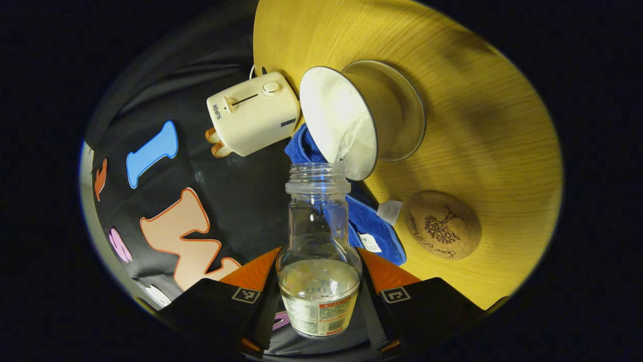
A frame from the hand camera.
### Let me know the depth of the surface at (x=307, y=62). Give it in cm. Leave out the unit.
17.7

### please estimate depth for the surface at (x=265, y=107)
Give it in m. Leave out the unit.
0.255

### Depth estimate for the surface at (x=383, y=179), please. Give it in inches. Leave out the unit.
8.2

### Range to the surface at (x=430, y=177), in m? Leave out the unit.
0.140

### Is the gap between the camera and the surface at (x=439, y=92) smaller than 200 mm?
Yes.

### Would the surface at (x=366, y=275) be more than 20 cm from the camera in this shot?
No.

